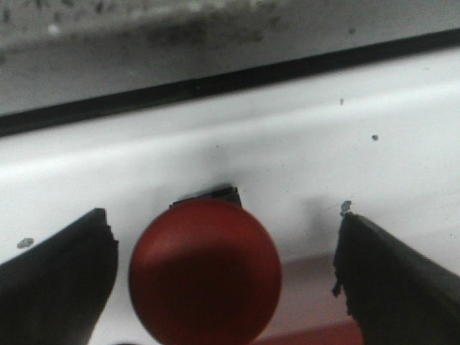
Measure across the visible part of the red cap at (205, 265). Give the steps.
Real size: about 3.9 cm
Edge pixels: (129, 265), (280, 265)
Size in the image = 280 - 129 = 151 px
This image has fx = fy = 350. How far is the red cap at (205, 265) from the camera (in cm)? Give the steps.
Depth = focal length * real size / size in the image = 350 * 3.9 / 151 = 9.0 cm
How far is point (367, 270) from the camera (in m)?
0.09
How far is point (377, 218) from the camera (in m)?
0.16
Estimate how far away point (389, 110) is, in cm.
16.9
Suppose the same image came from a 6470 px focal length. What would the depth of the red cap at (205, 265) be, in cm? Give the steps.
Depth = focal length * real size / size in the image = 6470 * 3.9 / 151 = 167.1 cm
